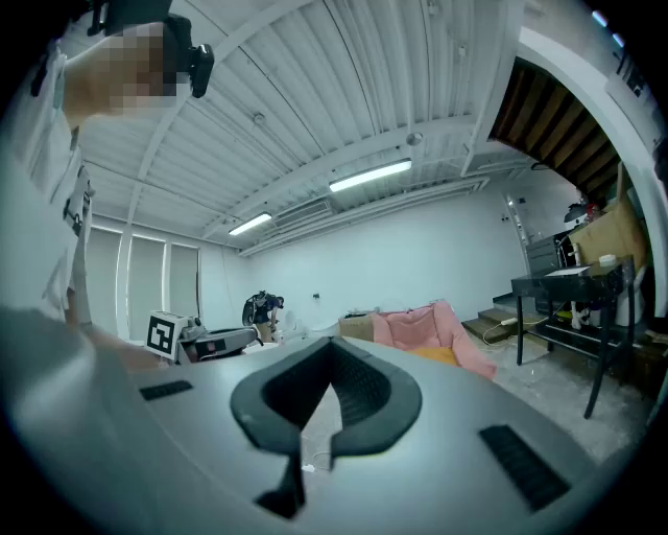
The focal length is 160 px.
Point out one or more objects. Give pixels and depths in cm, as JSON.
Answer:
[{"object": "chair", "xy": [428, 325], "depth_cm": 106.4}, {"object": "pillow", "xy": [438, 356], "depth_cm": 76.6}]

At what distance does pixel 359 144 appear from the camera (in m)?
1.76

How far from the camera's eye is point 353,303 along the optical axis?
3150mm

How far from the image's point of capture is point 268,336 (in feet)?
9.18

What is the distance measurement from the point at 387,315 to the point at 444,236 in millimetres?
2370

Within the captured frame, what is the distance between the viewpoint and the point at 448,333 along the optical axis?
0.91m

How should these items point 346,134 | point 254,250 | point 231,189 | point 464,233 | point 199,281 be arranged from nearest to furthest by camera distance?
point 346,134
point 231,189
point 464,233
point 199,281
point 254,250

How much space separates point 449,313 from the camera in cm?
98.9

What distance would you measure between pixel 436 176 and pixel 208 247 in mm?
5457

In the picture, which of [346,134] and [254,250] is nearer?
[346,134]

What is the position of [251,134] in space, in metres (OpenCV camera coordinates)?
(-0.952, -1.459, 1.393)

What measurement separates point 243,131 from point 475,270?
13.386 ft

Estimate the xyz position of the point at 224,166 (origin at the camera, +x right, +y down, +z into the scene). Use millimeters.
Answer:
(-1501, -1304, 1721)

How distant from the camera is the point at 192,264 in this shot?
3071 millimetres

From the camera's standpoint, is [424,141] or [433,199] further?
[433,199]

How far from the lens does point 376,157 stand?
6.787 feet

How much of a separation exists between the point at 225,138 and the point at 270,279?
339.6 cm

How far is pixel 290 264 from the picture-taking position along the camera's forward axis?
3915 mm
